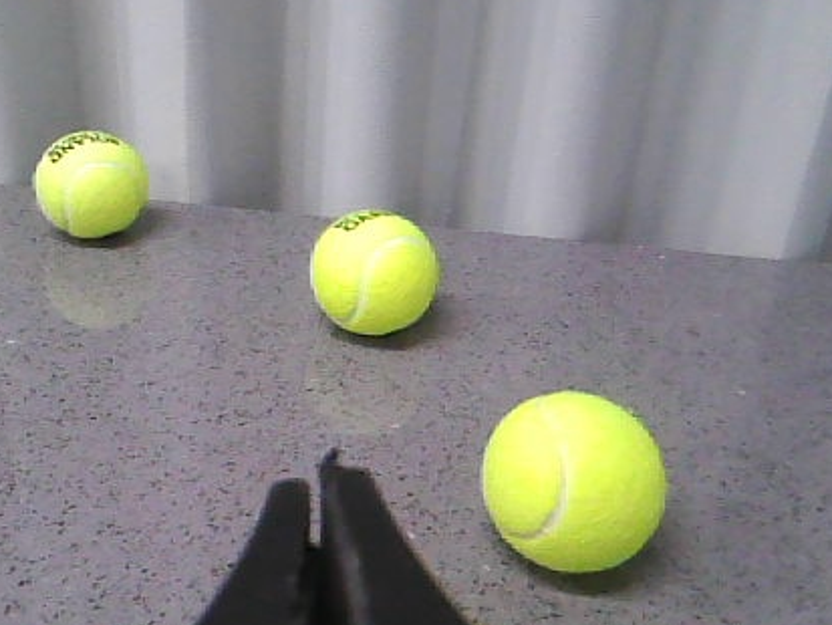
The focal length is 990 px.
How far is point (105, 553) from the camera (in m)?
0.382
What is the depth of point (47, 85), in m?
0.695
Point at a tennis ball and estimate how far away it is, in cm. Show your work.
Location: (573, 472)
Opposite edges: (482, 481), (665, 481)
Size in pixels = 665 − 482 = 183 px
True size ≈ 6.5 cm
Distance = focal length × true size ÷ size in pixels = 990 × 6.5 ÷ 183 = 35.2 cm
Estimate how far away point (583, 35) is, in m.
0.606
